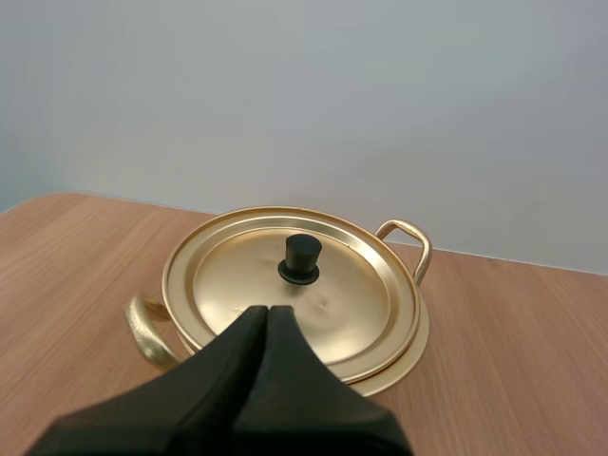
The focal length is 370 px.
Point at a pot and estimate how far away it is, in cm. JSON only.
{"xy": [410, 343], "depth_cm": 21.1}
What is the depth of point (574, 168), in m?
0.38
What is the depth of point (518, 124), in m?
0.36
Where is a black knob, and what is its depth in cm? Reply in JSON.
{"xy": [300, 258], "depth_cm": 22.5}
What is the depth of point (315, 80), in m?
0.36
